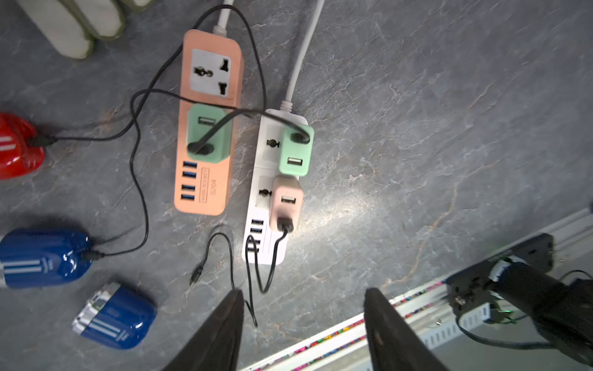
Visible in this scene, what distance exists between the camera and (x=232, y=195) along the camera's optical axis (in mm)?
245

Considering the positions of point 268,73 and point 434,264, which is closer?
point 268,73

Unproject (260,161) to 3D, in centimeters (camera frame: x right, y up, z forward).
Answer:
(-3.9, 2.0, 21.2)

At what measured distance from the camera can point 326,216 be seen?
0.892 feet

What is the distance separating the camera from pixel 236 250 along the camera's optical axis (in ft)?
0.854

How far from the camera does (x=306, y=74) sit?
233 mm

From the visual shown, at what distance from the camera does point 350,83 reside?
0.797ft

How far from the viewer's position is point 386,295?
31.6 centimetres

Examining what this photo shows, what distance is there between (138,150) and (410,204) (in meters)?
0.337

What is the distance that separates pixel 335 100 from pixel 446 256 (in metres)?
0.279

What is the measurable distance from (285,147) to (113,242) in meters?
0.228

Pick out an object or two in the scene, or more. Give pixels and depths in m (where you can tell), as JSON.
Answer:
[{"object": "peach-orange plastic power strip", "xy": [224, 186], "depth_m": 0.212}, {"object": "glossy blue electric shaver", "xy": [45, 257]}]

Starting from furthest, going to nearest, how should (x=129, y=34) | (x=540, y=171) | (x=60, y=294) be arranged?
(x=540, y=171) > (x=60, y=294) > (x=129, y=34)

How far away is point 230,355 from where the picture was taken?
83 millimetres

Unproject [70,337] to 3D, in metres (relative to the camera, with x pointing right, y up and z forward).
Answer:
(-0.275, -0.174, 0.249)

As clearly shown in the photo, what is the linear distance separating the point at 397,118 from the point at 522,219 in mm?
276

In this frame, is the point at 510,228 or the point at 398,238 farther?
the point at 510,228

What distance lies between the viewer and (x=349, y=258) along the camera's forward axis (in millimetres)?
291
